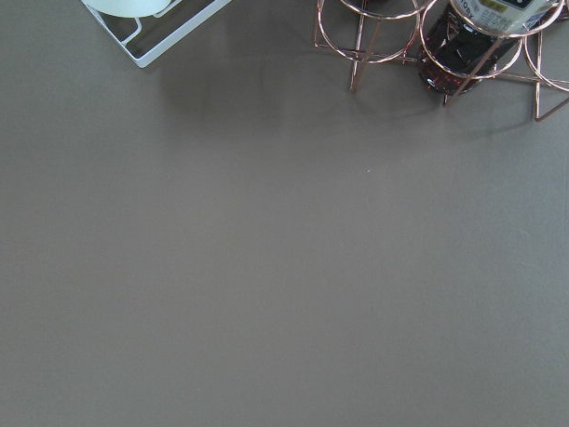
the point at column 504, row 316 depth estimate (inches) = 14.9
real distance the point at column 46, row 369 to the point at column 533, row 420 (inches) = 16.4
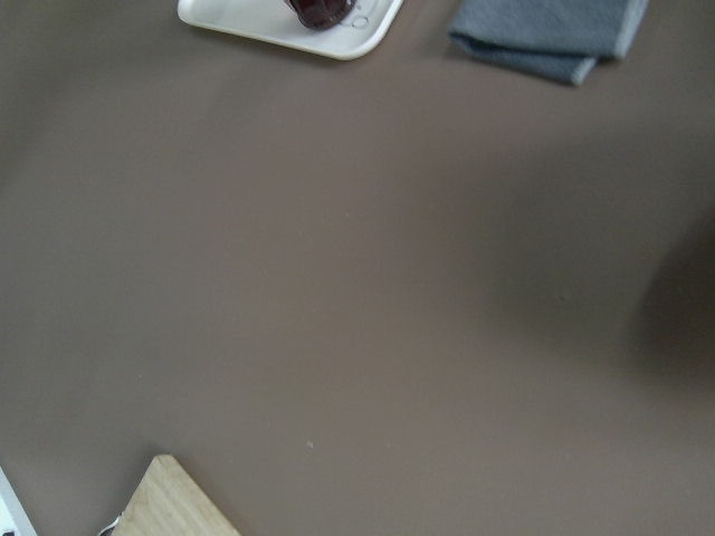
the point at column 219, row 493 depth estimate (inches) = 16.0
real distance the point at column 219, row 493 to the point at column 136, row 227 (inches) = 11.3
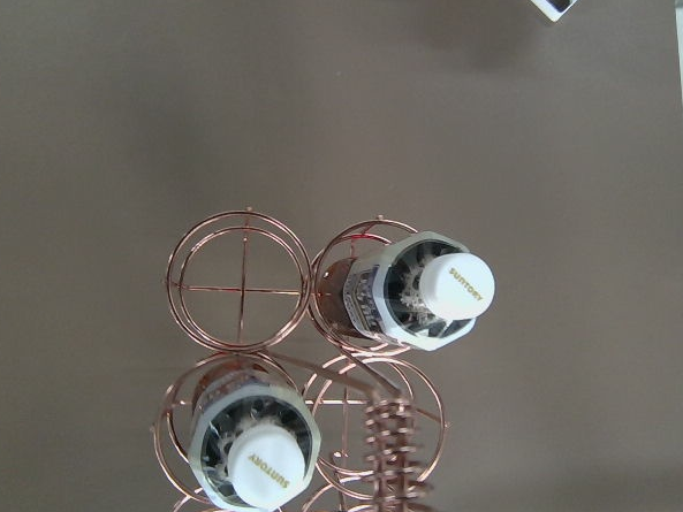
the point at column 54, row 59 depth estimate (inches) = 20.7
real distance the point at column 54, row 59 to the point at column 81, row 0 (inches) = 2.6
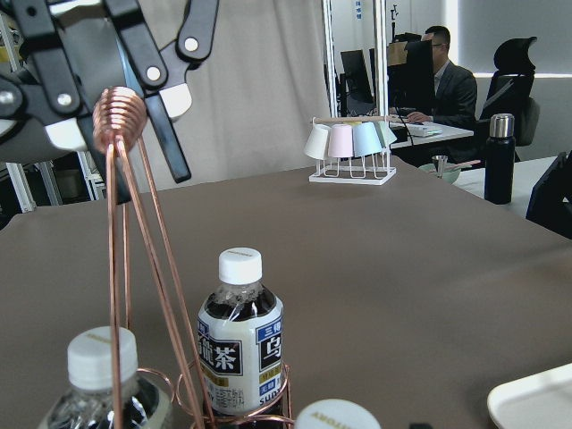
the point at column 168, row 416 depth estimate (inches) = 9.4
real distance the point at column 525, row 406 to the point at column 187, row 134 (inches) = 69.2
